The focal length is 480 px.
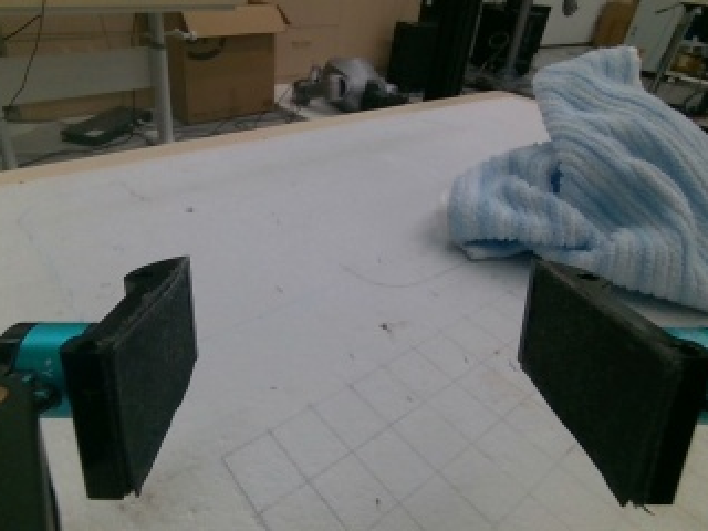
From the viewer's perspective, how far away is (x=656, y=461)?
0.238 ft

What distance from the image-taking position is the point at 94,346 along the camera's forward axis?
6.6 cm

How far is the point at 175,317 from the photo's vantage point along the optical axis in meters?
0.090

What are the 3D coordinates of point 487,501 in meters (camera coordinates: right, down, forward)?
(0.045, 0.079, 0.165)

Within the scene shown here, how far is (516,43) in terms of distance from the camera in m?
3.328

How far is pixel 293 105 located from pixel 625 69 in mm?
2456

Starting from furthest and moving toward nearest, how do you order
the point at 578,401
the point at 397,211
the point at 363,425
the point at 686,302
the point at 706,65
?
the point at 706,65 → the point at 397,211 → the point at 686,302 → the point at 363,425 → the point at 578,401

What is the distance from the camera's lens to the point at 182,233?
0.281m

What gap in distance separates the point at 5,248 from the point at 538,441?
27.8 cm

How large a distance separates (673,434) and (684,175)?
26.3cm

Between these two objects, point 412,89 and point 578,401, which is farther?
point 412,89

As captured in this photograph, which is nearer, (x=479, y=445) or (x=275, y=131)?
(x=479, y=445)

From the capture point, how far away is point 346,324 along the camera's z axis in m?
0.231

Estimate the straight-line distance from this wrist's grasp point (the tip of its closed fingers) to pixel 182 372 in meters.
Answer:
0.042

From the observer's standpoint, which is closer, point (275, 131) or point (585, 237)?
point (585, 237)

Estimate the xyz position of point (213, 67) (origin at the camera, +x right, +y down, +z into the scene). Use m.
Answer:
(-0.676, -0.952, 2.250)

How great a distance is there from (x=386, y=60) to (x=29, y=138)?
2.131 m

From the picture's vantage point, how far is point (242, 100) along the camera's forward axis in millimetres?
2437

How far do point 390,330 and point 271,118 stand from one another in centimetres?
240.5

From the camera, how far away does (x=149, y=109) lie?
216.4 centimetres

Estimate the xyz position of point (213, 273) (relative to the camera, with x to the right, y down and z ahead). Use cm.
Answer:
(-7.5, 0.4, 25.1)

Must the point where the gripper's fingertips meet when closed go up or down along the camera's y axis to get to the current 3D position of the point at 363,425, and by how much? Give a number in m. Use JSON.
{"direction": "down", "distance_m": 0.053}

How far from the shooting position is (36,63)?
148.9 centimetres

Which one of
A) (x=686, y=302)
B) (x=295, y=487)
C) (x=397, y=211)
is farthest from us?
(x=397, y=211)

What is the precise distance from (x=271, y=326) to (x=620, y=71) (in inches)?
11.42

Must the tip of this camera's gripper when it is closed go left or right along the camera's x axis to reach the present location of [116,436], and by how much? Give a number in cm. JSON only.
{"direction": "left", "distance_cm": 3.5}

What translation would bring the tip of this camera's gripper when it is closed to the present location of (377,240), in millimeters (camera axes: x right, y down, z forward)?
(14, -23, 189)
